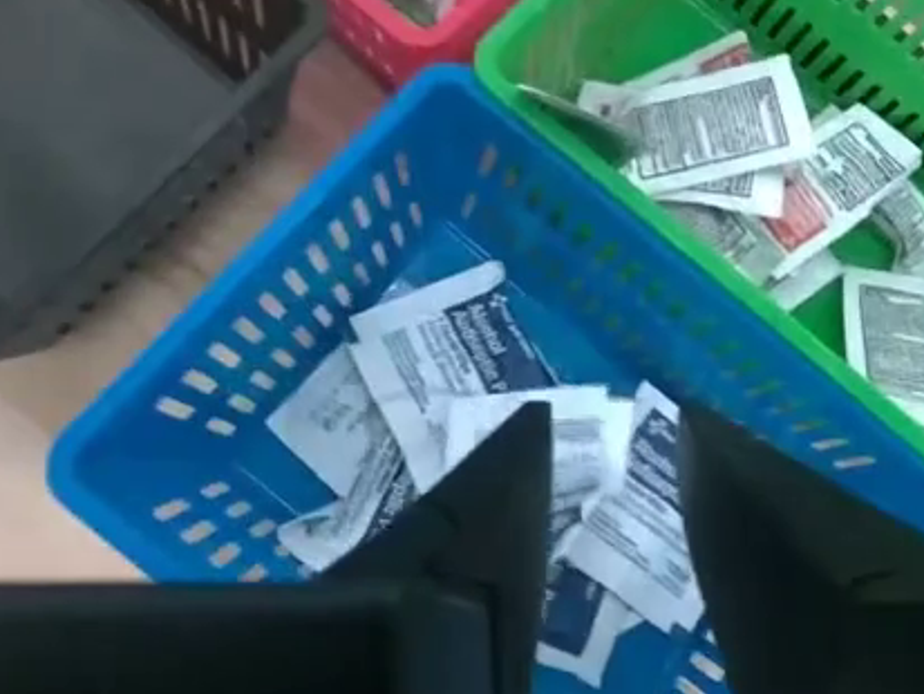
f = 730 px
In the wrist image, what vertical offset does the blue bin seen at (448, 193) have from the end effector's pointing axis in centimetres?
1.7 cm up
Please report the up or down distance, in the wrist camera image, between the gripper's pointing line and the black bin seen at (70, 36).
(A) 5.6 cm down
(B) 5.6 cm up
B
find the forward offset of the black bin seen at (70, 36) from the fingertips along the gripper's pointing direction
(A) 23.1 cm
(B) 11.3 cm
B
